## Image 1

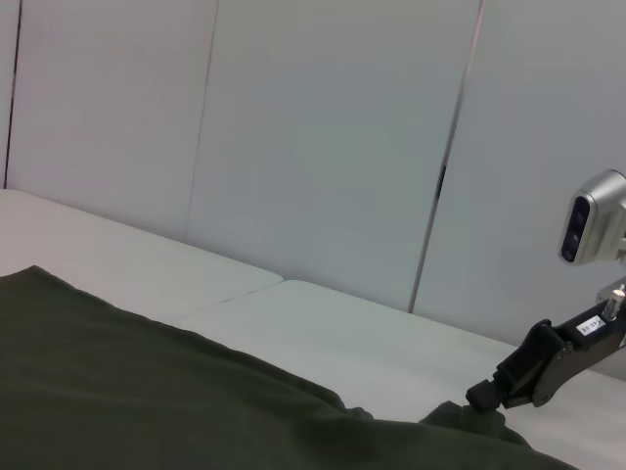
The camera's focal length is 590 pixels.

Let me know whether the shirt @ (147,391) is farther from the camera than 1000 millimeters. no
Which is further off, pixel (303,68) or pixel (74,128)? pixel (74,128)
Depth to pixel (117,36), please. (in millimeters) 989 millimeters
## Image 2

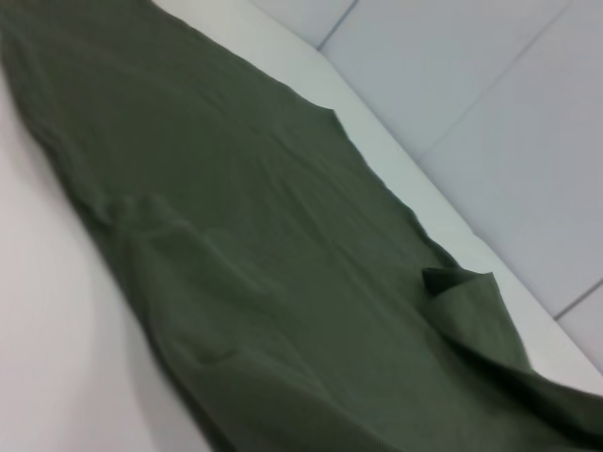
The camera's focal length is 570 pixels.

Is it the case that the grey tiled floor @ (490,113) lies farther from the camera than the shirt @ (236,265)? yes
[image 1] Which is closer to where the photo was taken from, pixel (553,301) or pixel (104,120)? pixel (553,301)
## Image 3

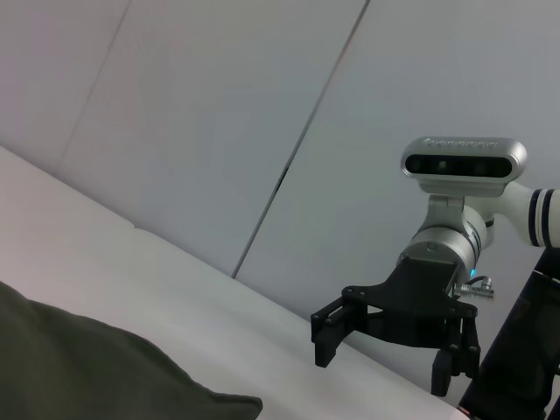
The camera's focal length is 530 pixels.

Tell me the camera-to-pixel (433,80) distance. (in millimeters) 825 millimeters
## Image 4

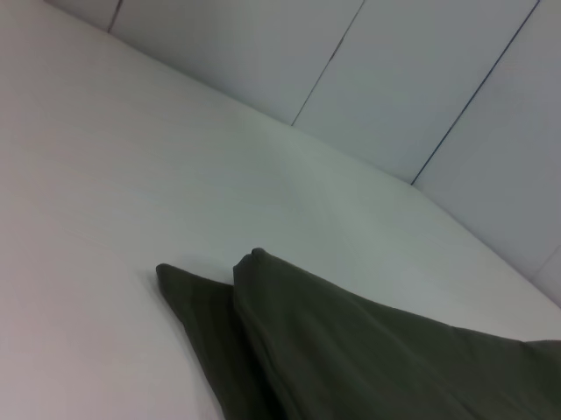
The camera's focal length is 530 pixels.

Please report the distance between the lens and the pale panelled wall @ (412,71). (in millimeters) 1163 millimeters
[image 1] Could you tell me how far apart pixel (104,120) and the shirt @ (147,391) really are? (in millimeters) 675 millimeters
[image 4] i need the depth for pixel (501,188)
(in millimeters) 1145 millimeters
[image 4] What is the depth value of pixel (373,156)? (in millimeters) 1235 millimeters
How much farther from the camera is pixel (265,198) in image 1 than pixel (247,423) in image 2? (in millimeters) 668 millimeters
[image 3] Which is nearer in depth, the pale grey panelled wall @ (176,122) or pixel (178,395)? pixel (178,395)
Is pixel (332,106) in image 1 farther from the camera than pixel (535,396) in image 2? yes
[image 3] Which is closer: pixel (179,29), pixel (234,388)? pixel (234,388)
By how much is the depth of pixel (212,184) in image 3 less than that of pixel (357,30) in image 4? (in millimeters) 153 millimeters
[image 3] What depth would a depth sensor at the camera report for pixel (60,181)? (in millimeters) 977 millimeters
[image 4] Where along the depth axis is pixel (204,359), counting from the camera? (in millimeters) 275 millimeters
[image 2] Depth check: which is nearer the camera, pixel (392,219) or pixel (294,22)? pixel (392,219)
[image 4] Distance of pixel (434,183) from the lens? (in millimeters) 1285 millimeters
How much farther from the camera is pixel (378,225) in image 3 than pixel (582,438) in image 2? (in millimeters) 355 millimeters
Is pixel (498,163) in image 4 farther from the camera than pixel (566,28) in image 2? yes
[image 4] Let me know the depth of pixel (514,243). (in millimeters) 1086 millimeters
